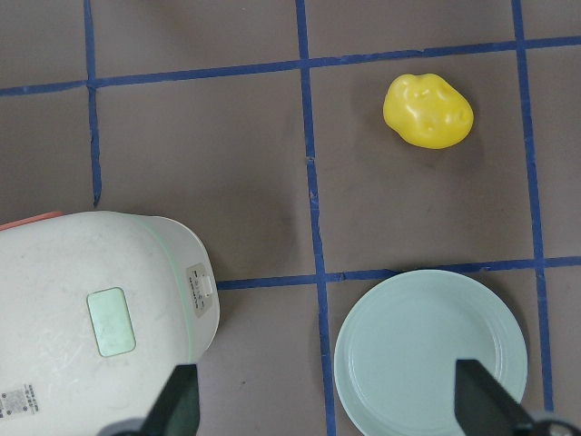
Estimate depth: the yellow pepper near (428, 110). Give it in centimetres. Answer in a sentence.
From the viewpoint of this photo, the yellow pepper near (428, 110) is 41.8 cm away.
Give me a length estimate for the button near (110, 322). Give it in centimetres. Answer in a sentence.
A ruler laid along the button near (110, 322) would read about 4.5 cm.
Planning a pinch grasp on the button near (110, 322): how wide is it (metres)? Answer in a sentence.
To grasp the button near (110, 322), the gripper must open about 0.026 m.
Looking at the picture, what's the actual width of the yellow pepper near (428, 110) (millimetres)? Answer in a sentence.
The yellow pepper near (428, 110) is roughly 94 mm across.
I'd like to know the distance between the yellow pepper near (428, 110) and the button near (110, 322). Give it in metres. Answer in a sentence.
The real-world distance between the yellow pepper near (428, 110) and the button near (110, 322) is approximately 0.341 m.
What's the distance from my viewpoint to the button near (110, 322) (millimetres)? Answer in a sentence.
Looking through the camera, the button near (110, 322) is about 287 mm away.
